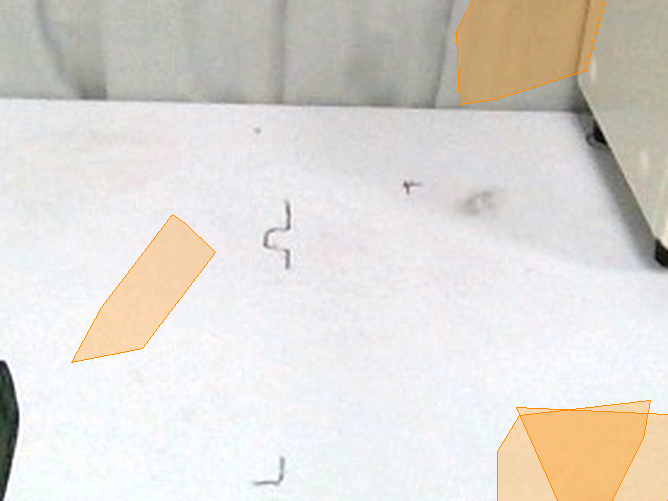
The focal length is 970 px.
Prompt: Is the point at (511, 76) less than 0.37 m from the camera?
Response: No

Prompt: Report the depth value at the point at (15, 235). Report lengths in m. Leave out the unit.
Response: 0.554

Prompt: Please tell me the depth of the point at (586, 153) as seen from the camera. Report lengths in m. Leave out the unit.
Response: 0.652

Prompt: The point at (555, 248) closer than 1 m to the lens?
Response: Yes

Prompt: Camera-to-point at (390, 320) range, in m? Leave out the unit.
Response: 0.505

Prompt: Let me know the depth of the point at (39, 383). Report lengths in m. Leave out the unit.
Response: 0.460

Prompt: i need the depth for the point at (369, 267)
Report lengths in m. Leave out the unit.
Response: 0.542

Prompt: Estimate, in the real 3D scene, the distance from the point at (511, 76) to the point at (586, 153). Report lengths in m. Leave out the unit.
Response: 0.074

